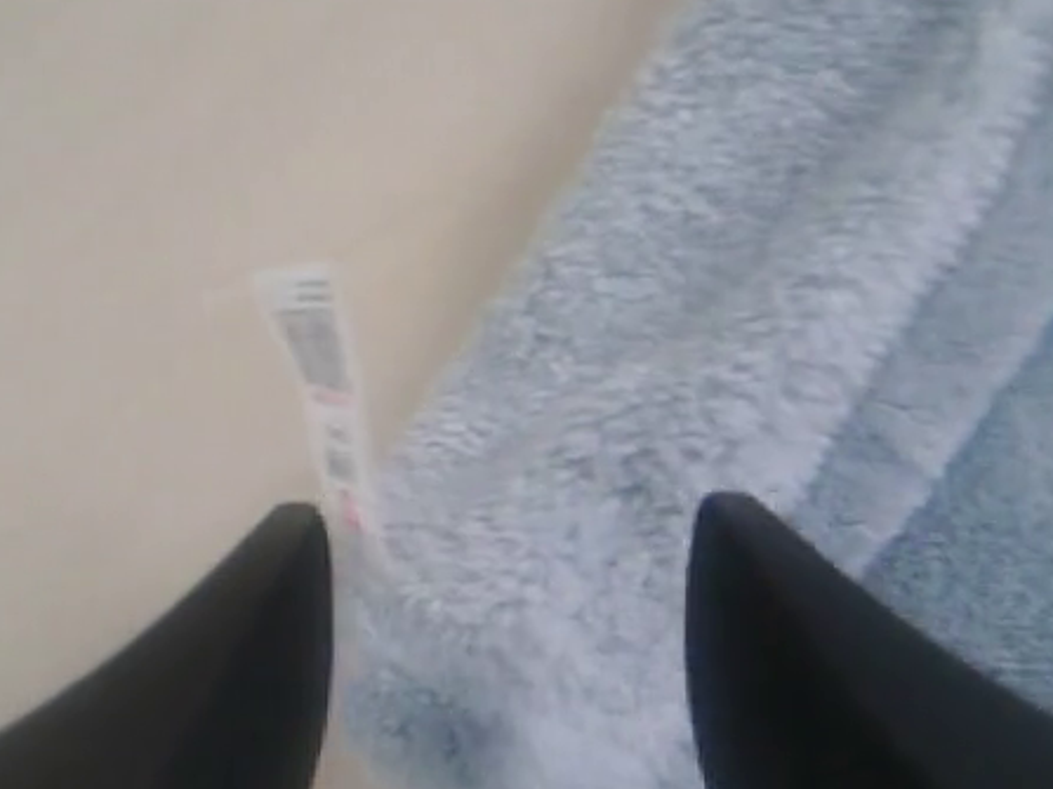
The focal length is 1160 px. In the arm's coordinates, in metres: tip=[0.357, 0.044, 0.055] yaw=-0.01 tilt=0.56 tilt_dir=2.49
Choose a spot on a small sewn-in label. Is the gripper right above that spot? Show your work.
Small sewn-in label: at (319, 368)
Going straight down, the gripper lands at: (666, 546)
Gap right in the image ≈ -0.079 m
Gap up in the image ≈ 0.020 m
Image right, in the arm's axes = (cos(yaw), sin(yaw)) = (cos(-0.01), sin(-0.01)) = (1.000, -0.010)
Image up, in the arm's axes = (-sin(yaw), cos(yaw)) = (0.010, 1.000)
Move = gap right × image right + gap up × image up = -0.079 × (1.000, -0.010) + 0.020 × (0.010, 1.000) = (-0.079, 0.021) m
Target = tip + move = (0.357, 0.044) + (-0.079, 0.021) = (0.278, 0.065) m
Distance to move = √((-0.079)² + 0.021²) = 0.082 m
Lined up (within 0.02 m)? 0.082 ≥ 0.02, so no
